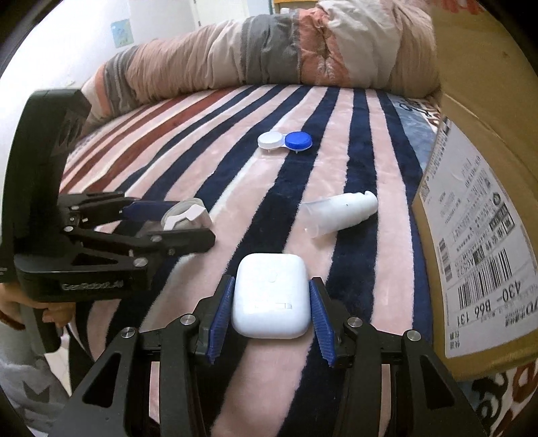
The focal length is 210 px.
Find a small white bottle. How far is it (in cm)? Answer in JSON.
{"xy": [336, 213], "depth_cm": 13.8}
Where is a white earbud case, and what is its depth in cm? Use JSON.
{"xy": [270, 295], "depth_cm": 10.3}
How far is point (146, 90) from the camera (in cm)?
48.4
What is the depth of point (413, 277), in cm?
11.7
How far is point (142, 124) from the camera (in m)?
0.394
